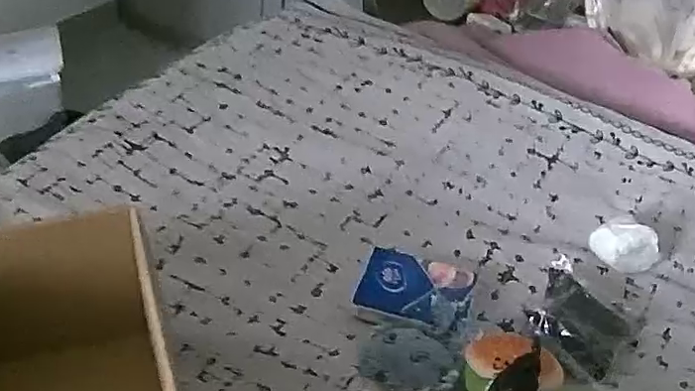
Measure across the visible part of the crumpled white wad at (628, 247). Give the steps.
Physical size ≈ 5.2 cm
Edges: (590, 235), (659, 257)
Size in pixels = √((659 − 590)² + (257 − 235)²) = 72 px
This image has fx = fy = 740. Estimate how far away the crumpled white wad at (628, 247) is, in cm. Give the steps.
Distance = focal length × physical size ÷ size in pixels = 740 × 5.2 ÷ 72 = 53.4 cm
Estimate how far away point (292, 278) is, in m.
0.480
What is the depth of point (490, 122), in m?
0.625
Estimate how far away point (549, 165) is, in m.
0.596
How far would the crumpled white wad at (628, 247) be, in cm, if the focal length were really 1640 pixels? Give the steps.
Distance = focal length × physical size ÷ size in pixels = 1640 × 5.2 ÷ 72 = 118.4 cm
